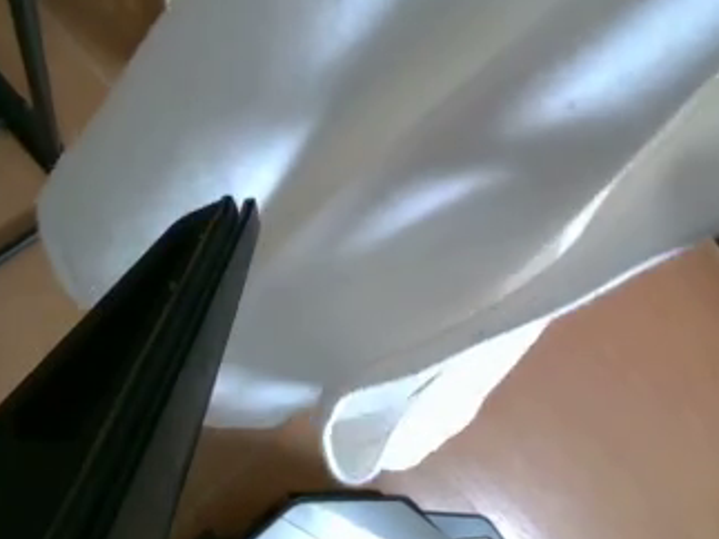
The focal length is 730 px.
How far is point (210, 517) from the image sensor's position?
1154 millimetres

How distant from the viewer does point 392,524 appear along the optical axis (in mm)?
974

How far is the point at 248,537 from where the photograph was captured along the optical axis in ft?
3.03

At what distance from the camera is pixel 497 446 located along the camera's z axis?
1.33 meters

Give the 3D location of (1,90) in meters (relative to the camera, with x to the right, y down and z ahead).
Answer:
(-0.530, -0.271, 1.168)

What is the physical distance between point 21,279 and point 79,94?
1.008 ft

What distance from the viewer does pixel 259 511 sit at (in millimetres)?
1161

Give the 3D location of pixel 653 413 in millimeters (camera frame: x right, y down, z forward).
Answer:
(609, 297, 1450)

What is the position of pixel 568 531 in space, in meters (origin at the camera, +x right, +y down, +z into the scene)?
(0.395, 0.492, 1.344)

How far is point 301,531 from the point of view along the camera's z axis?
942mm

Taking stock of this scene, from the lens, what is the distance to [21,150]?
118.4 cm

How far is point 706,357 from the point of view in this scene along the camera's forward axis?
152.2cm

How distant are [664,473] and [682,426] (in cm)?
10.9

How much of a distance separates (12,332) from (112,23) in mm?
527

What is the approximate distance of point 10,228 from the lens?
3.795ft
